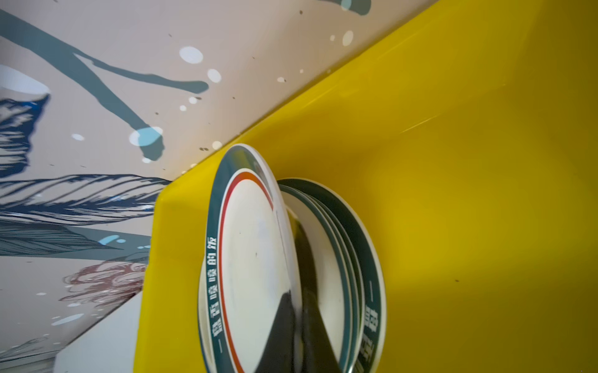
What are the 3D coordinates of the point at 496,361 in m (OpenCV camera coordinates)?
(0.128, 0.107, 0.134)

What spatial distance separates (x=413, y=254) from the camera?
173 millimetres

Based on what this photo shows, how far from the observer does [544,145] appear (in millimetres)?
147

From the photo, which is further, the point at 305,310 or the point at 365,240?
the point at 365,240

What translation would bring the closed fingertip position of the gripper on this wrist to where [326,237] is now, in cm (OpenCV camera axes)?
(2.2, -1.2, 6.3)

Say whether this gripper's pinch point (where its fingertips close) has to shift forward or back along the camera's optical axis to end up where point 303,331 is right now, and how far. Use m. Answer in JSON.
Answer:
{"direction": "back", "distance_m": 0.020}

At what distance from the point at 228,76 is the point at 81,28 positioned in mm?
87

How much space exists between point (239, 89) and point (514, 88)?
219mm

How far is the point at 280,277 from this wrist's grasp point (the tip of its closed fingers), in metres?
0.040

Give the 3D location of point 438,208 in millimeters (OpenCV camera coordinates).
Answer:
(114, 19, 171)

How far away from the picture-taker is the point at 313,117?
0.538 feet

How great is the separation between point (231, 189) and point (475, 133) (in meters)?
0.205

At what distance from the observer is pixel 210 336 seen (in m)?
0.181

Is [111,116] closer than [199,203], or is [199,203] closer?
[111,116]

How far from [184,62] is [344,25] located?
0.420 ft

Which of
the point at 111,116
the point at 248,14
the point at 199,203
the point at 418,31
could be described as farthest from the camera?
the point at 199,203

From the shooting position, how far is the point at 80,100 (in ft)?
0.508

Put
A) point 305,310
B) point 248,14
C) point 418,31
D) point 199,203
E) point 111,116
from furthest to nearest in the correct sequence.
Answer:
point 199,203 > point 111,116 > point 248,14 > point 418,31 > point 305,310

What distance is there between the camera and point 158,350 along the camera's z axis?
0.636 feet

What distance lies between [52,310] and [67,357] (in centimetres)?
22.4

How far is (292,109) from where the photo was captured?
0.160 m

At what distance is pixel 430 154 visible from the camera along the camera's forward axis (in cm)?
18.3

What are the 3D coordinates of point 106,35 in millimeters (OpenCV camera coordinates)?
(-120, -87, 132)

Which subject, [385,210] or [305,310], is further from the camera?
[385,210]

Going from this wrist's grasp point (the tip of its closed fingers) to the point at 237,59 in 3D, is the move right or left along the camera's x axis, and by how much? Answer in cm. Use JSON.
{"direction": "left", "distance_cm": 4.7}

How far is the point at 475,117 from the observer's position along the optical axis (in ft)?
0.564

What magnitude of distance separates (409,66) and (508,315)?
0.166 meters
